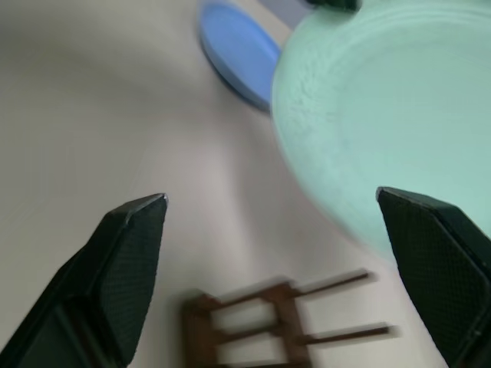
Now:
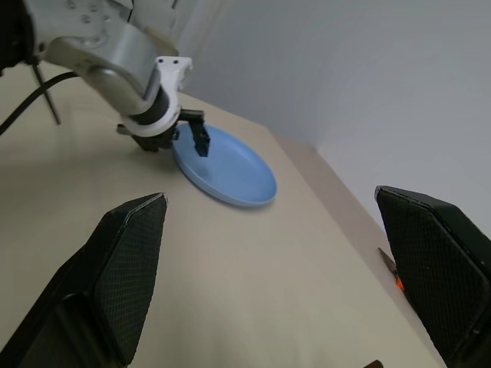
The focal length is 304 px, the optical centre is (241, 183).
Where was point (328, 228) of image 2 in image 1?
hidden
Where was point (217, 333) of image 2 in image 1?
[205, 214]
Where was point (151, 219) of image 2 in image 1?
on the gripper
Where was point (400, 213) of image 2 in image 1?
on the gripper
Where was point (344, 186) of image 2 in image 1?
hidden
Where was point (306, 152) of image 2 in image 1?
hidden
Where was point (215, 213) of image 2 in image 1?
[226, 105]
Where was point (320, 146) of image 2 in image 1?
hidden
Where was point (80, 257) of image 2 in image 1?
on the gripper
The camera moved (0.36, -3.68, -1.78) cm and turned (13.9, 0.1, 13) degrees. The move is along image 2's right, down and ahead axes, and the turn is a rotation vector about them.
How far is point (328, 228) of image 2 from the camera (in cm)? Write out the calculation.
Same point in image 1: hidden, so can't triangulate
Estimated depth ≈ 54.6 cm
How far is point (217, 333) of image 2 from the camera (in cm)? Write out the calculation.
Same point in image 1: (205, 214)
Lens distortion: small
With the camera's turn undone = (205, 214) rotated by (-13.9, -0.1, -13) degrees = (219, 299)
Shift in y = 299 - 333 = -34 px
Pixels from centre = 299 - 183 = 116 px
Depth = (focal length * move down - pixels from centre * move ahead) / shift = (304 * (-3.68) - 116 * (-1.78)) / (-34) = (-1118.72 - (-206.48)) / (-34) = -912.24 / (-34) = 26.8 cm
